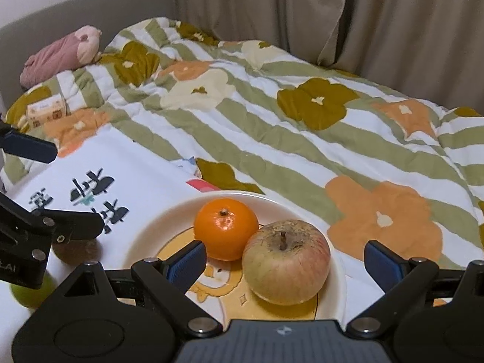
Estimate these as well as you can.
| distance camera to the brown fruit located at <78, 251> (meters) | 0.218 |
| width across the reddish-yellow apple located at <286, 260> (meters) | 0.069 |
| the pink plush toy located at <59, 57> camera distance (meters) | 0.749 |
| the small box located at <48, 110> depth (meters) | 0.663 |
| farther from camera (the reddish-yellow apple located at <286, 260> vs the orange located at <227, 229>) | orange |
